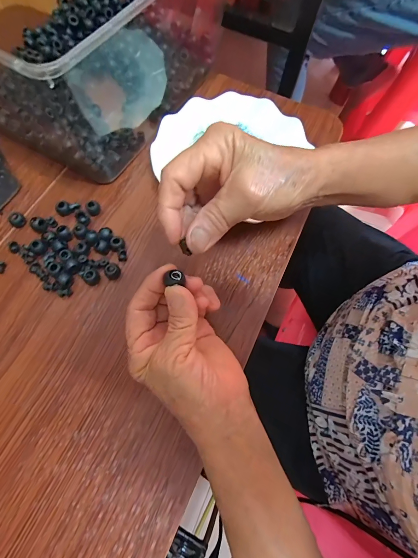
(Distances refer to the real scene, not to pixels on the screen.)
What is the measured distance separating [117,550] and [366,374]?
0.858 ft

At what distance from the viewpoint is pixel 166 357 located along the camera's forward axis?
0.597ft

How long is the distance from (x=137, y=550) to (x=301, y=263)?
0.40 metres

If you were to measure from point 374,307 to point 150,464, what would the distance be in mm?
275

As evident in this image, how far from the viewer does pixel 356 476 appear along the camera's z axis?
0.867ft

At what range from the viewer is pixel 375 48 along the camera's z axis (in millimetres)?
601

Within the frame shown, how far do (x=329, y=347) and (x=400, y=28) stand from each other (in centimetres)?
66.0

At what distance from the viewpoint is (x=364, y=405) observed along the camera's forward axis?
0.26 m

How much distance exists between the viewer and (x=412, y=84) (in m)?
0.61

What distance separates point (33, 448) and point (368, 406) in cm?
29.9

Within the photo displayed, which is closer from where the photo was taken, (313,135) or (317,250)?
(313,135)

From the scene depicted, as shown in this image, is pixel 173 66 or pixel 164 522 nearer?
pixel 164 522

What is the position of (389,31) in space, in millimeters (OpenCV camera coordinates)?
(367, -503, 552)

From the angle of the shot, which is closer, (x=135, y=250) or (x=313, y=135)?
(x=135, y=250)

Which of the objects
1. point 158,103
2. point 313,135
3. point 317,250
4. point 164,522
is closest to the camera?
point 164,522

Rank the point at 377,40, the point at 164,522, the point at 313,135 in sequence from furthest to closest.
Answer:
the point at 377,40 > the point at 313,135 > the point at 164,522

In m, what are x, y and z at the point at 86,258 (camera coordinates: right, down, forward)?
(-0.128, -0.022, 0.284)

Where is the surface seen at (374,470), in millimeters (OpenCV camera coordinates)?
(147, 169, 240)

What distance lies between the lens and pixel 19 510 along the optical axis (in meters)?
0.21

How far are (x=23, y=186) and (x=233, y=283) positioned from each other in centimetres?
27.3

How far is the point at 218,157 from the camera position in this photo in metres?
0.17

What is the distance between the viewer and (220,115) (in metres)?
0.34

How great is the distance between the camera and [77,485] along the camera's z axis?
0.727ft
